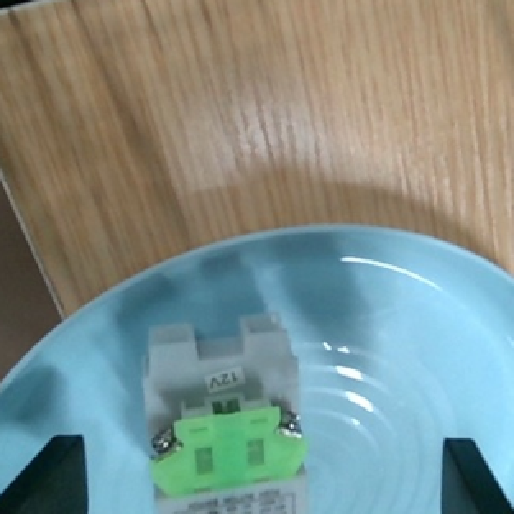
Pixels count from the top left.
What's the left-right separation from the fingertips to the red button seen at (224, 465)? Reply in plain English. That's 0.3 inches to the left.
